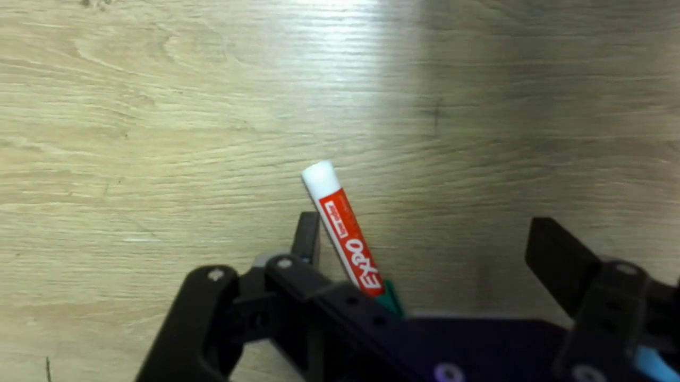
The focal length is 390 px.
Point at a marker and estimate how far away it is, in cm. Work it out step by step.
Location: (320, 178)
Edges: (336, 250), (363, 237)
Apparent size = √((363 - 336)² + (250 - 237)²) = 30 px
Actual size ≈ 1.8 cm
Depth = focal length × actual size / apparent size = 390 × 1.8 / 30 = 23.4 cm
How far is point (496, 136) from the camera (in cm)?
22.3
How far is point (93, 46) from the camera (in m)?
0.217
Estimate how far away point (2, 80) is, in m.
0.221
